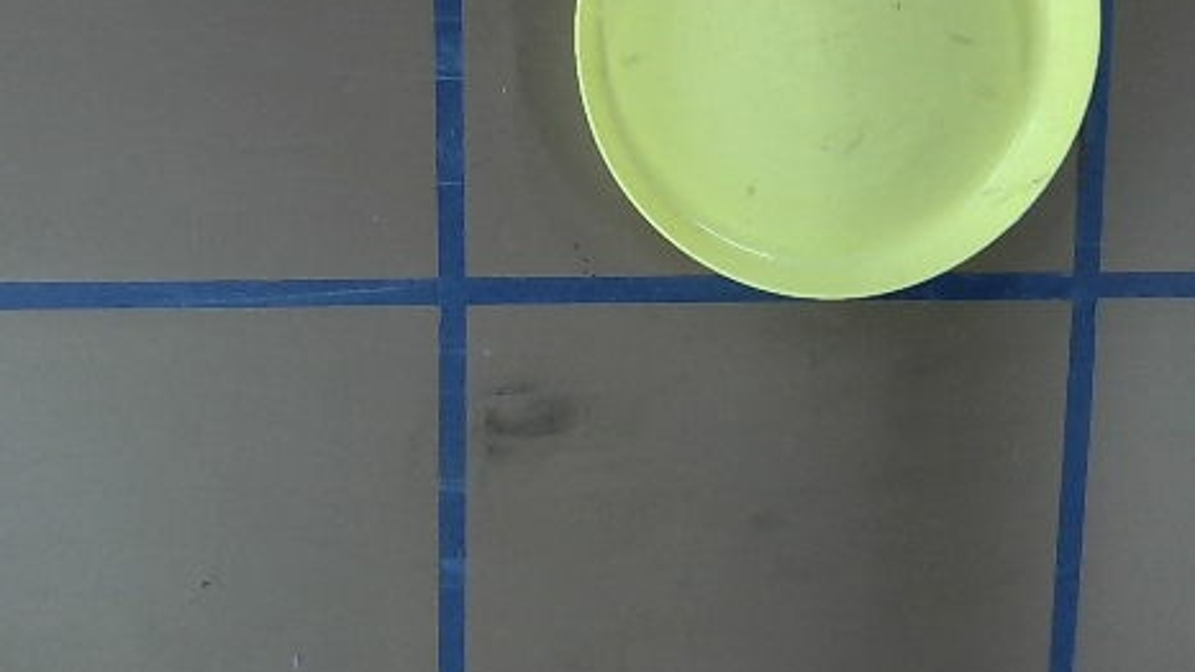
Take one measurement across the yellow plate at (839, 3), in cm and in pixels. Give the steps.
True size: about 18.5 cm
Edge pixels: (575, 25), (1098, 25)
Size in the image = 1098 - 575 = 523 px
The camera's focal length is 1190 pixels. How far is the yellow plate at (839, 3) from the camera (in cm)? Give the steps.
Depth = focal length * true size / size in the image = 1190 * 18.5 / 523 = 42.1 cm
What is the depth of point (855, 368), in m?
0.445
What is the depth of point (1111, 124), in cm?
43.8
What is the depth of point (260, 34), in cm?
42.1
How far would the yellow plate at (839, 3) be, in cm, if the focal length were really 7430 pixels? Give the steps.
Depth = focal length * true size / size in the image = 7430 * 18.5 / 523 = 262.8 cm
